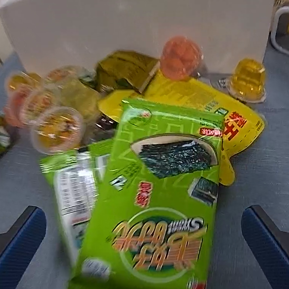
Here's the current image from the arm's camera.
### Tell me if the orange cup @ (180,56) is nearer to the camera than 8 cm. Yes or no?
no

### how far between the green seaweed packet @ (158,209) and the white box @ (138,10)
16.9 cm

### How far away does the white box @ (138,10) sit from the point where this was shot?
18.7 cm

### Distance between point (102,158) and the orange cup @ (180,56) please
11.6 cm

